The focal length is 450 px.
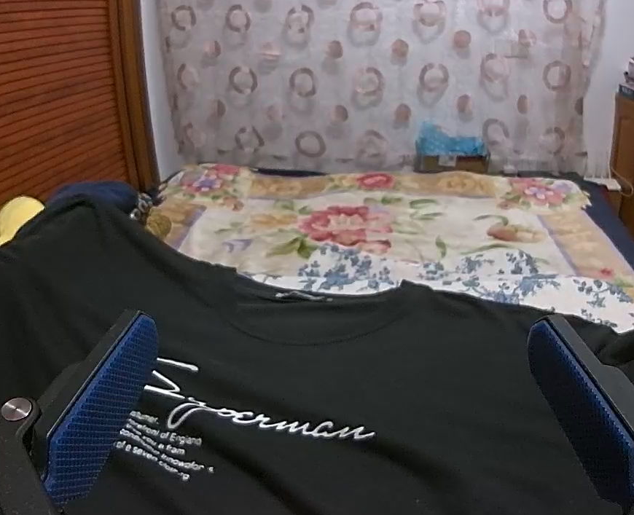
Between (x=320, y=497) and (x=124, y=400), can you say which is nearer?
(x=124, y=400)

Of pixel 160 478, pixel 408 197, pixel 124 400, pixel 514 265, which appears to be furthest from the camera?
pixel 408 197

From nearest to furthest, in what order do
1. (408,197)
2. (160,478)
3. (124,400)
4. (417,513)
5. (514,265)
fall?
(124,400) < (417,513) < (160,478) < (514,265) < (408,197)

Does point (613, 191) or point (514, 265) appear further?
point (613, 191)

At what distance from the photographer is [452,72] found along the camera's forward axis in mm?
1919

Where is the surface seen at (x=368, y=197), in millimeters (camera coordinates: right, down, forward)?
(163, -191, 1412)

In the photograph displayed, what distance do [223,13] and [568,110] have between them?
5.877 ft

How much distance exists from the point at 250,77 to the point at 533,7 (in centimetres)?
143.9

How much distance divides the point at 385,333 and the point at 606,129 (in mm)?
2149

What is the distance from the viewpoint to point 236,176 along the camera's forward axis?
1.546 metres

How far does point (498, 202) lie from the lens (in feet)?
4.306

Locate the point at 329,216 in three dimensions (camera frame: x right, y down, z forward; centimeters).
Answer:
(3.5, -12.0, 131.8)

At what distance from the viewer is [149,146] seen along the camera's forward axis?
2.347 m

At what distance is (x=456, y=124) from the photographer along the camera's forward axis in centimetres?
202.2

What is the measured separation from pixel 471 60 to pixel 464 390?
1.955m

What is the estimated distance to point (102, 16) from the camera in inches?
44.36

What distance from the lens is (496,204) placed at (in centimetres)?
130.3

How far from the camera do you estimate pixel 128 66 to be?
1311mm

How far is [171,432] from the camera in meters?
0.299

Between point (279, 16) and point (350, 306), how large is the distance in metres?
1.951

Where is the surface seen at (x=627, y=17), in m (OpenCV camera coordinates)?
(1.527, -1.117, 1.569)

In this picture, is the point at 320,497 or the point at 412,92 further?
the point at 412,92

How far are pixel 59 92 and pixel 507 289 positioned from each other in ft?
3.861
